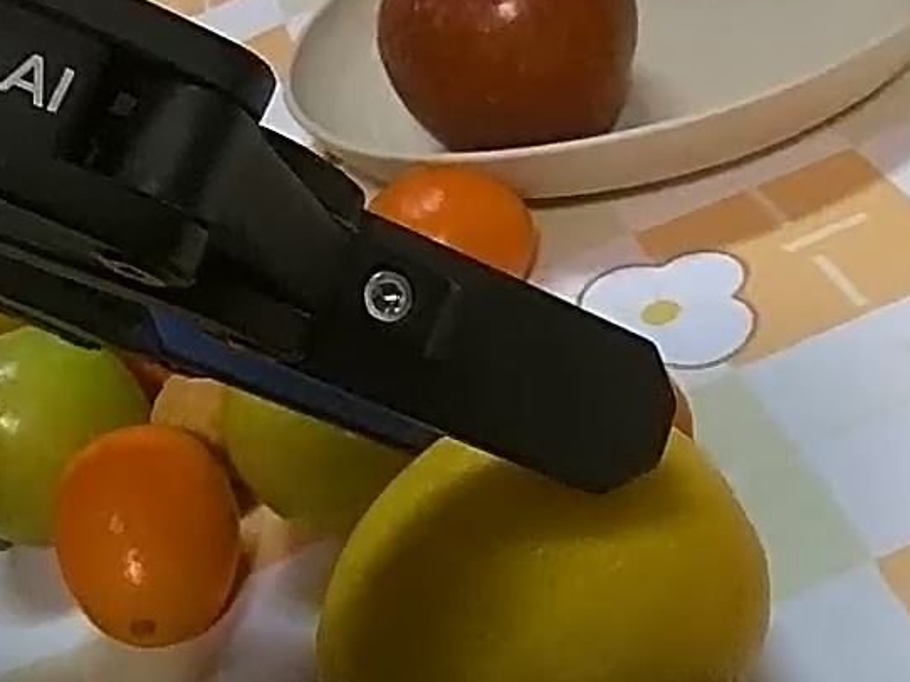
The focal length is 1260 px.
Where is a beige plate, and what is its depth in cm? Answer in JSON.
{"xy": [766, 42], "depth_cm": 31.6}
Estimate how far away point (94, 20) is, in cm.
8.6
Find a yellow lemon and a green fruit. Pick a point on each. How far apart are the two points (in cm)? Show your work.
Yellow lemon: at (522, 649), depth ~ 12.7 cm
Green fruit: at (29, 398), depth ~ 23.5 cm
Gap across the image ~ 10.2 cm
Depth gap = 23.5 - 12.7 = 10.8 cm
Straight-line distance = sqrt(gap across the image**2 + depth gap**2) = sqrt(10.2**2 + 10.8**2) = 14.9 cm
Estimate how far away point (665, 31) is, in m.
0.337
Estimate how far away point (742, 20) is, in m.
0.327
